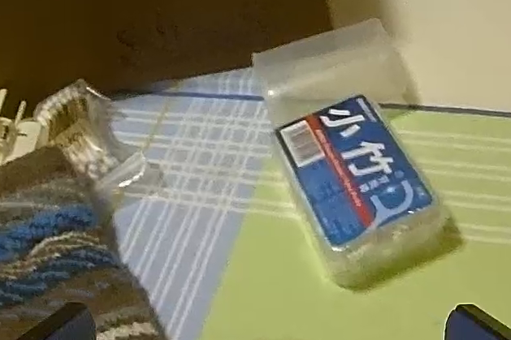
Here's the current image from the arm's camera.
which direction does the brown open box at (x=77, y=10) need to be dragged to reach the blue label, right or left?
right
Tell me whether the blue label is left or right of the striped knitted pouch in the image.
right
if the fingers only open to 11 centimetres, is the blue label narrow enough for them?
Yes
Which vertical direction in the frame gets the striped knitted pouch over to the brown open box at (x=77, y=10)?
up
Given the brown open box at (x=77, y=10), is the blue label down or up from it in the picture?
down
